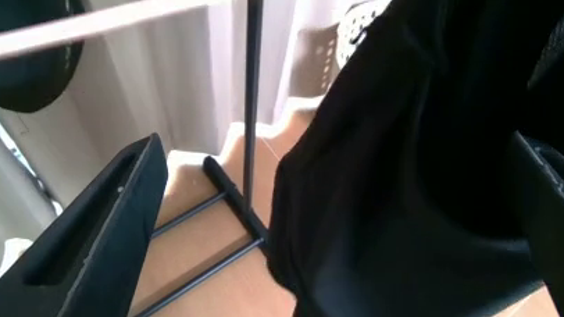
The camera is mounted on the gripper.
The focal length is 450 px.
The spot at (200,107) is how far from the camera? 42.9in
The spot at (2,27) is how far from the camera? 19.4in
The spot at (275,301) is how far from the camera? 42.7in
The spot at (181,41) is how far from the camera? 35.6in
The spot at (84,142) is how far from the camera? 39.0in
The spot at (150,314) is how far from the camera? 41.0in
